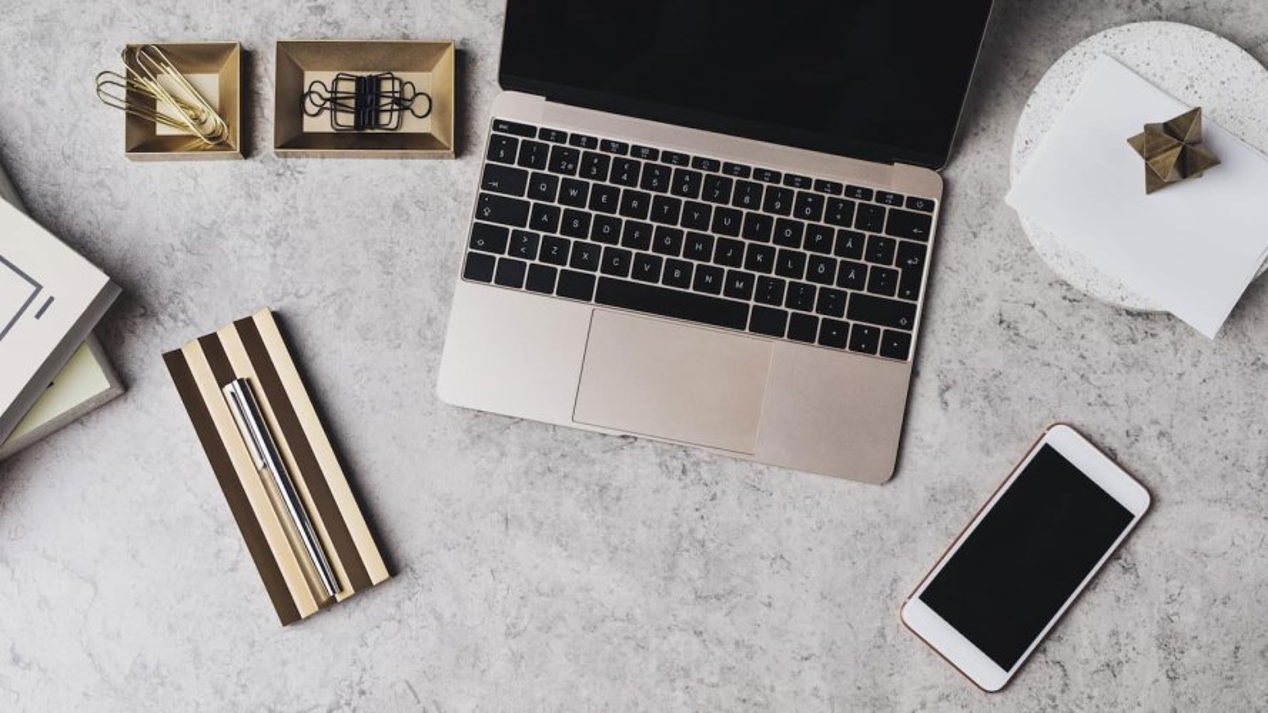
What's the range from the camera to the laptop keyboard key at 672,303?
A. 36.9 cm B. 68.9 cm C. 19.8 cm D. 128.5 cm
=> B
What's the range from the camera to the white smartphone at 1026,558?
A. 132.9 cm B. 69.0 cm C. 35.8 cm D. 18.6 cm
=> B
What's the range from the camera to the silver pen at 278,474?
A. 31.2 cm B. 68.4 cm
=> B
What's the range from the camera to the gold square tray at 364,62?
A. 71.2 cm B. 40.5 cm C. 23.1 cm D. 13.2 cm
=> A
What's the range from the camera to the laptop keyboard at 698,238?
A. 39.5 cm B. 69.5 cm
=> B
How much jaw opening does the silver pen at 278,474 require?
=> 0.9 cm.
